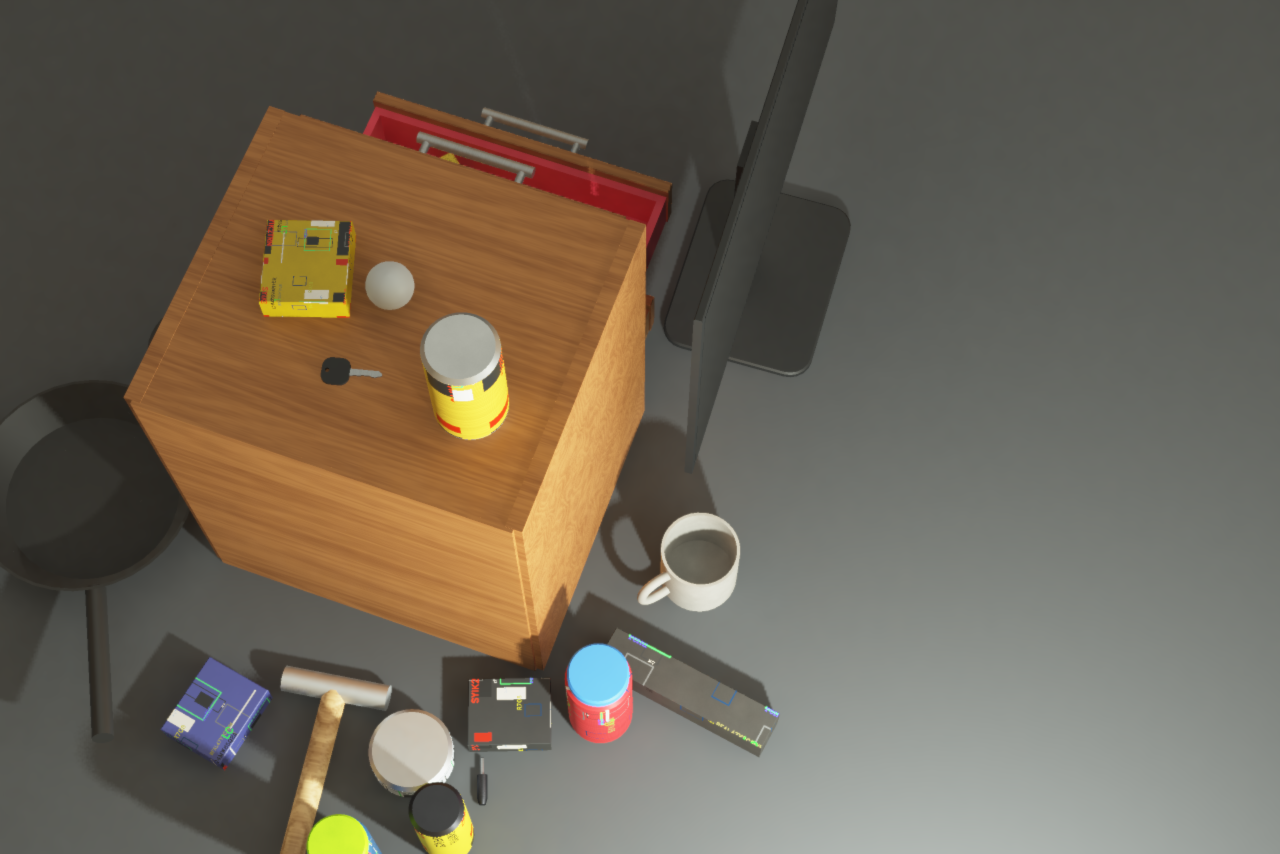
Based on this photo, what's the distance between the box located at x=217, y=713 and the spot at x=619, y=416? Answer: roughly 0.51 metres
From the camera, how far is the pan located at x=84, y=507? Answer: roughly 2.14 metres
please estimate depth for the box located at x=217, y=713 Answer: roughly 2.03 metres
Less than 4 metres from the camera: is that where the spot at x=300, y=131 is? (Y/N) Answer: Y
